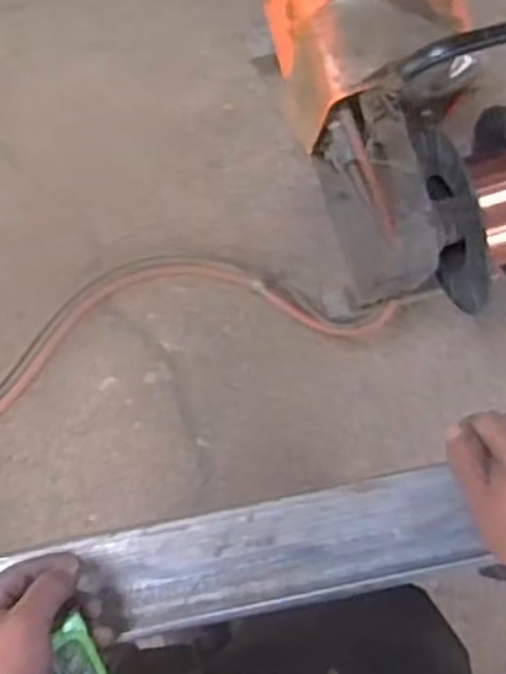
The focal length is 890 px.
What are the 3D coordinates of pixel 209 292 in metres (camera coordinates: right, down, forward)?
(-0.071, -0.073, 1.468)

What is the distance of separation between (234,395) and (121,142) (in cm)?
44.5

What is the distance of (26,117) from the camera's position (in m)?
1.397

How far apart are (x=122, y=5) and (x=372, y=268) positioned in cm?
54.5

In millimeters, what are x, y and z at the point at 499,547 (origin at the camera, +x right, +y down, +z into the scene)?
(171, 147, 623)

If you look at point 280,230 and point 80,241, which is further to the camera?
point 280,230

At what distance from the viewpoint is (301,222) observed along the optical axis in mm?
1490

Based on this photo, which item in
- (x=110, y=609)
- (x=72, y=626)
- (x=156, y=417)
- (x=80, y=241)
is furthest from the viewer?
(x=156, y=417)

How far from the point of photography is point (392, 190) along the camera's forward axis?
1214 mm

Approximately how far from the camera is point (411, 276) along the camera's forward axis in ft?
4.175

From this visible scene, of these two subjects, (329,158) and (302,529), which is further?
(329,158)

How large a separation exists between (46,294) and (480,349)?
70.6 centimetres

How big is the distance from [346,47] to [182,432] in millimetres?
641

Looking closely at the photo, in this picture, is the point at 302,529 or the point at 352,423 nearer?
the point at 302,529

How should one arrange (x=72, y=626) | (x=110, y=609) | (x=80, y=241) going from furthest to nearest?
1. (x=80, y=241)
2. (x=110, y=609)
3. (x=72, y=626)

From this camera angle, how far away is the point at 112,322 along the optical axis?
4.666 feet

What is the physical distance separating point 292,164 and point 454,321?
37.2 cm

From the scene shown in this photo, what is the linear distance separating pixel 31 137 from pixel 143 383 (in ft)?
1.400

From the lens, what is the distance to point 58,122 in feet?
4.531

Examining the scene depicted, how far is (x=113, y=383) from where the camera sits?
1424 mm

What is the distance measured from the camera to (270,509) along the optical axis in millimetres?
684

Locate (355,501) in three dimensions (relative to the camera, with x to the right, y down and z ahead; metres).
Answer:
(0.079, 0.128, 0.691)

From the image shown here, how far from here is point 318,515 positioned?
68.5 centimetres
